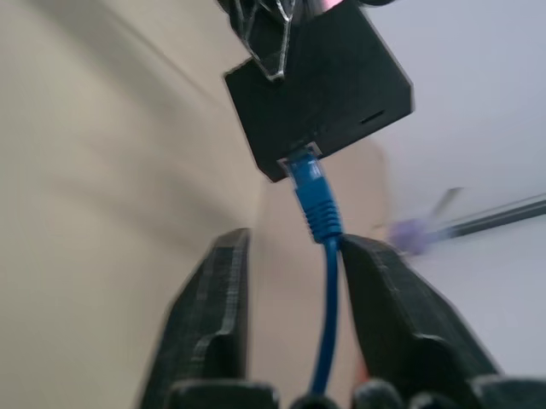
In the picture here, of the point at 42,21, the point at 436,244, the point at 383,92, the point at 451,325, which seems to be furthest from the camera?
the point at 436,244

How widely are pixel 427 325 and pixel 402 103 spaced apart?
0.087m

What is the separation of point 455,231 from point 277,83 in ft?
2.400

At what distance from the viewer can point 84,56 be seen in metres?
0.257

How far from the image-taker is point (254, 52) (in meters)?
0.123

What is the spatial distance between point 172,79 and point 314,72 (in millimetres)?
249

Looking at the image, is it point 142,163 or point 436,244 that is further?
point 436,244

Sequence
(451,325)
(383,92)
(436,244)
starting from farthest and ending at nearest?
(436,244), (383,92), (451,325)

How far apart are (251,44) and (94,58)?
0.202m

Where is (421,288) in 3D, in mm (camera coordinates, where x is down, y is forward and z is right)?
(17, 68, 31)

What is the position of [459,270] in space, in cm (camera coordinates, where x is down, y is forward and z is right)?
(13.5, 67.9, 38.6)

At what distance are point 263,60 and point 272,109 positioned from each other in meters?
0.018

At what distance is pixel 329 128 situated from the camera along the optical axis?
4.94 inches

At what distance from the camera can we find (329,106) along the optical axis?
0.125m

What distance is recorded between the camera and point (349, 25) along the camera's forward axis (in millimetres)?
126

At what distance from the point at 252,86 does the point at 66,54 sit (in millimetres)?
195

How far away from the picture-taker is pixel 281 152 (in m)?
0.129

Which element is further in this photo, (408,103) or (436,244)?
(436,244)

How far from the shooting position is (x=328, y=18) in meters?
0.128

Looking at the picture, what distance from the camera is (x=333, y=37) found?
0.417 ft

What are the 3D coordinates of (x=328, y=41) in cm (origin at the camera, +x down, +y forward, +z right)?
(-6.2, 12.7, 2.3)

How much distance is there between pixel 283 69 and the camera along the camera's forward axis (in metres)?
0.119

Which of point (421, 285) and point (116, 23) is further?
point (116, 23)
